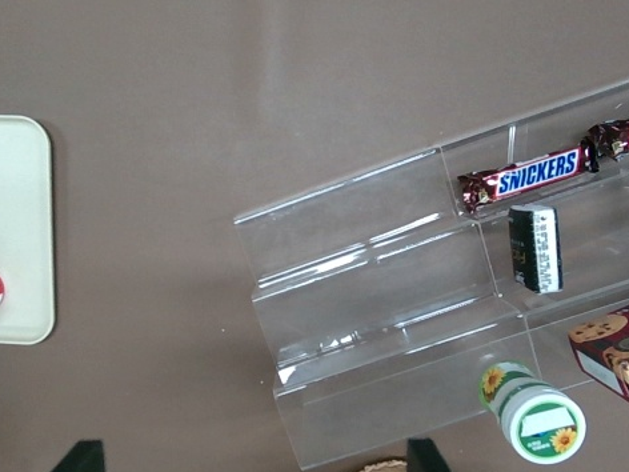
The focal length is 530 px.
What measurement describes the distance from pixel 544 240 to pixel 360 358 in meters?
0.219

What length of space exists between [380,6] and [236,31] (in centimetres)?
15.2

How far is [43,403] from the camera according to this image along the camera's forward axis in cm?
61.1

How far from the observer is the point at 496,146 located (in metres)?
0.580

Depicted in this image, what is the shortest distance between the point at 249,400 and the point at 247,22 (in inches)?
16.58

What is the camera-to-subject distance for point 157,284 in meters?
0.596

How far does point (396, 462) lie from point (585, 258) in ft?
1.016

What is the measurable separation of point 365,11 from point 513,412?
0.421 meters

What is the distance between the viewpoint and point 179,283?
596mm

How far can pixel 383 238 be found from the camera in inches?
22.96

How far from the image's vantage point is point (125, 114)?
0.579 metres

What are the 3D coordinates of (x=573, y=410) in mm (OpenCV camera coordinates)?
(164, 110, 338)

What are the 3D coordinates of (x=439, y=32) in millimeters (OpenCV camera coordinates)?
(129, -212, 571)

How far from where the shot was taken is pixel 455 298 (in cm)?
59.6

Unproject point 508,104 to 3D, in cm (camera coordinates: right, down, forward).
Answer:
(20.5, -13.8, 57.8)

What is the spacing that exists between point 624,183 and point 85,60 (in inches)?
23.22

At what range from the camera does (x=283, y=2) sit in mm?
566

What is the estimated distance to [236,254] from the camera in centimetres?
59.2
